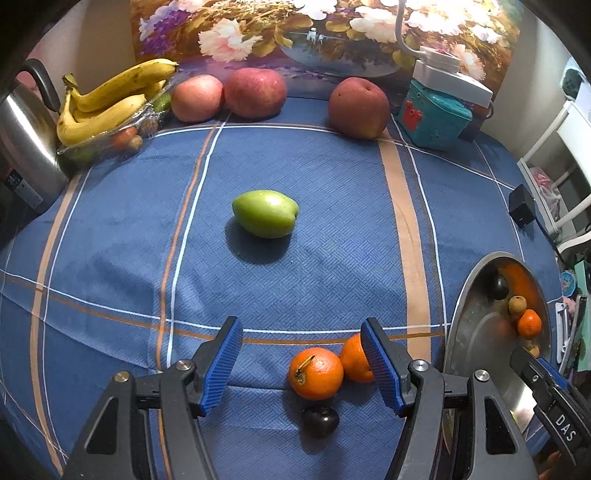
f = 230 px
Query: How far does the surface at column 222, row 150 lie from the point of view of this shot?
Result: ~213 mm.
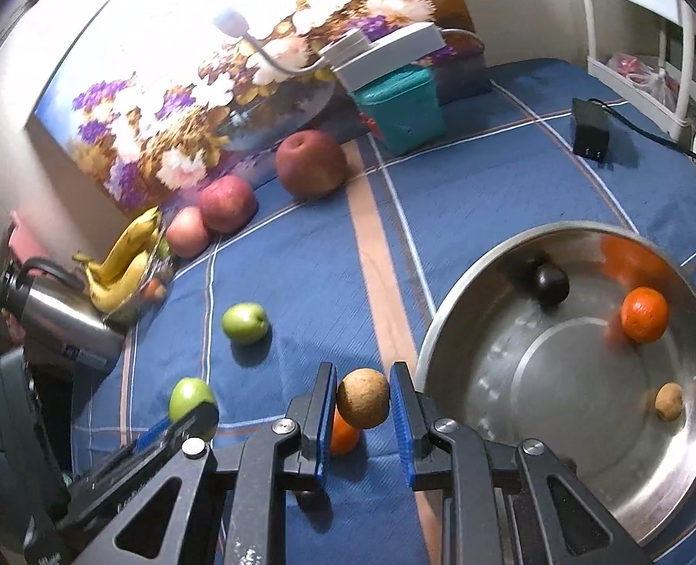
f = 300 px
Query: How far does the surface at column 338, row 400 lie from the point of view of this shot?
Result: ~113 mm.
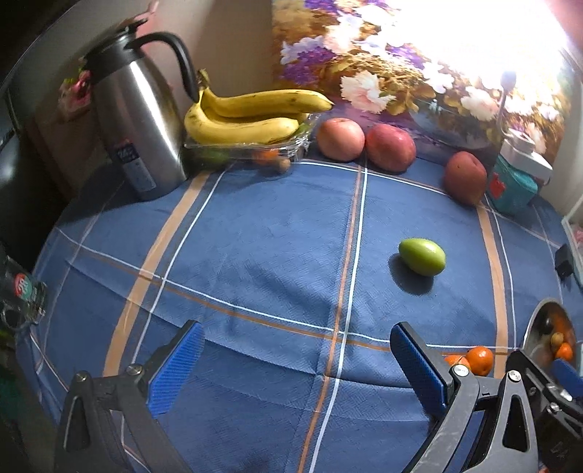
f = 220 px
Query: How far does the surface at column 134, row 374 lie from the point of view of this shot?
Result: ~58 mm.
